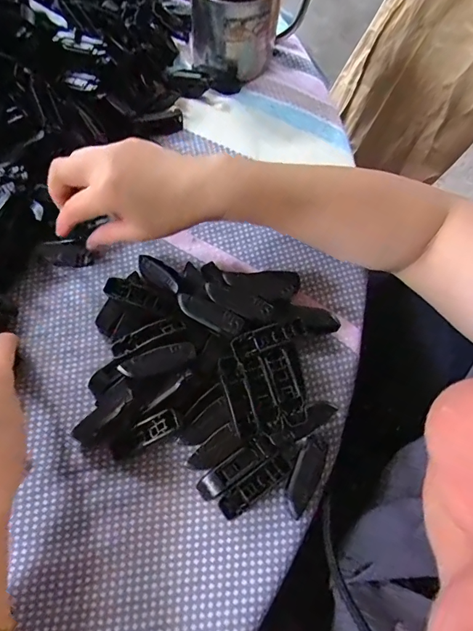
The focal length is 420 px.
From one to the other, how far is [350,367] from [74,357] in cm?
21.8

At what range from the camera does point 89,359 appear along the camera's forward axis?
12.82 inches

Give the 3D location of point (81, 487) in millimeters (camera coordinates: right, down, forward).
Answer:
(-109, 120, 288)

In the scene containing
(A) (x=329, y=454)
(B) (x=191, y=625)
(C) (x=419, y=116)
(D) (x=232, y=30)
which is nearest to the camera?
(B) (x=191, y=625)

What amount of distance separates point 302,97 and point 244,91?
0.062 metres

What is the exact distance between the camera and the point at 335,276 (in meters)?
0.369

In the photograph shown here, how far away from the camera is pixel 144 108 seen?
412mm

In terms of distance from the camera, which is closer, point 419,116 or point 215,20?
point 215,20

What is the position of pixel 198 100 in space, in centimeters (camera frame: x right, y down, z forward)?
(-4.0, -22.3, 43.5)

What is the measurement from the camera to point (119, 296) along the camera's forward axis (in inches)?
12.33

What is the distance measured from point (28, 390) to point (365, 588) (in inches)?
10.78

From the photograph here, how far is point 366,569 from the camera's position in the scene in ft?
0.954

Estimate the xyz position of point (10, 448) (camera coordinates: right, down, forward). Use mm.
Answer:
(-135, 79, 242)

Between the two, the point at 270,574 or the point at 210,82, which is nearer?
the point at 270,574

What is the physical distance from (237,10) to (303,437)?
0.378 meters

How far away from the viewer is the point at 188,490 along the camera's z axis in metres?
0.295

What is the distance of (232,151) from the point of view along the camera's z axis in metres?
0.419

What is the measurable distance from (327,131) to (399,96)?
2.068 ft

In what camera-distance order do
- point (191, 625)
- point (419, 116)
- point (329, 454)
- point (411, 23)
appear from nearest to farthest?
point (191, 625), point (329, 454), point (411, 23), point (419, 116)

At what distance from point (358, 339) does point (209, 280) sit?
13.0 cm

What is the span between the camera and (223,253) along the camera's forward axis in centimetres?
37.0

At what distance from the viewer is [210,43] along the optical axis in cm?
43.3

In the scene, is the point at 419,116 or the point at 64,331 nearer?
the point at 64,331
